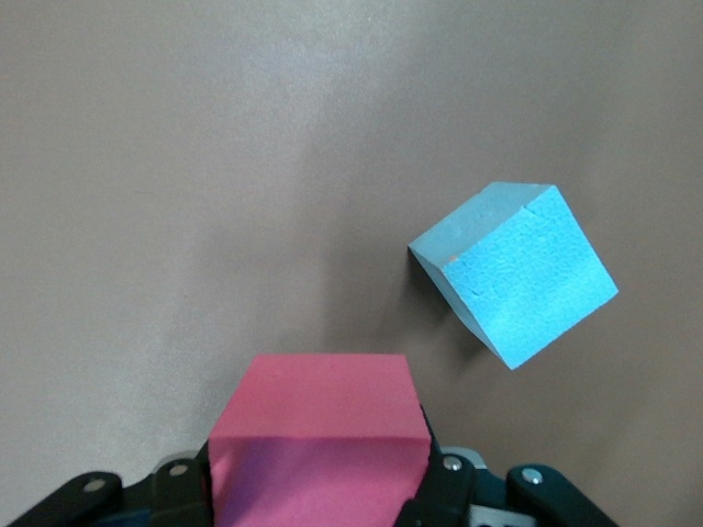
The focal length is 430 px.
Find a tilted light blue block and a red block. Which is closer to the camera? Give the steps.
Tilted light blue block: pixel (517, 269), depth ≈ 18.2 cm
Red block: pixel (316, 440), depth ≈ 11.2 cm
Comparison: 11.2 < 18.2
Closer: red block
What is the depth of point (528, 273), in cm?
18.3
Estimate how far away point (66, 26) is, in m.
0.199
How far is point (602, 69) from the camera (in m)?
0.223
